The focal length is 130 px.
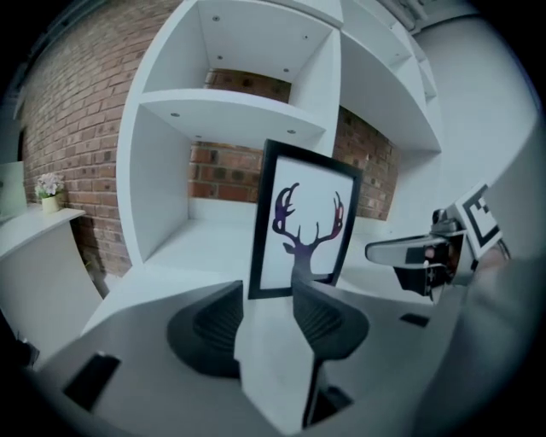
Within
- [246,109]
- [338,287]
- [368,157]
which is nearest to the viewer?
[246,109]

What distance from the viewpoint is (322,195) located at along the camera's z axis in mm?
162

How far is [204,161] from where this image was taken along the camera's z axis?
0.389 meters

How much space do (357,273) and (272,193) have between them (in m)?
0.269

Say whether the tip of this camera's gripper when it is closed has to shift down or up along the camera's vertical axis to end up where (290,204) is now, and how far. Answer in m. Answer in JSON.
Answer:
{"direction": "up", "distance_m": 0.070}

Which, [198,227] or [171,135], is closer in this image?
[171,135]

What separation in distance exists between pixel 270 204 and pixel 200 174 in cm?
37.7

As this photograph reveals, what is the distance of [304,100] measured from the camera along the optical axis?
0.712 feet

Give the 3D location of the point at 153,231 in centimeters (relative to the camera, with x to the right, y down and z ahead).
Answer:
(-20.9, 2.4, 18.2)

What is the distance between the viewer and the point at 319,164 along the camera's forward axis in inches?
5.88

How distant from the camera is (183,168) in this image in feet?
0.902

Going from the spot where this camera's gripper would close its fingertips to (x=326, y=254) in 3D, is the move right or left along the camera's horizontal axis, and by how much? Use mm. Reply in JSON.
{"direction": "right", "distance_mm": 75}

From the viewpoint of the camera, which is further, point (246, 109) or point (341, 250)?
point (341, 250)

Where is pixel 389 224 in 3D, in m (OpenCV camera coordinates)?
(0.673, 0.037, 0.584)

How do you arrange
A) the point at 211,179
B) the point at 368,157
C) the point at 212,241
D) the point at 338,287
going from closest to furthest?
1. the point at 338,287
2. the point at 212,241
3. the point at 211,179
4. the point at 368,157

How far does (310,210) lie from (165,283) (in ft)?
0.753

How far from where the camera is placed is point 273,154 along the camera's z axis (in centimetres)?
13.2

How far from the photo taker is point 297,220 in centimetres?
16.0

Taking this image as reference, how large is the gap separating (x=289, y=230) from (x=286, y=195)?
4.5cm

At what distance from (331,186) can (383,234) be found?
717mm

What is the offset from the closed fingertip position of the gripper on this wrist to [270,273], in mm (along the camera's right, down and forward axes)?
(-9, 21, 56)

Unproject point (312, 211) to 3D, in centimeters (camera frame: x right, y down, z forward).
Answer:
(5.4, -0.9, 16.3)

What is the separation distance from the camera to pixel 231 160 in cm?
41.0

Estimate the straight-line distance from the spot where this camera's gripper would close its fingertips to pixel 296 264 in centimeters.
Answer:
7.0

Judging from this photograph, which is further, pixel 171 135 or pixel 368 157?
pixel 368 157

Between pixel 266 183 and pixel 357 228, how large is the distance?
0.571 metres

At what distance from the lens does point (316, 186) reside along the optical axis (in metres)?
0.157
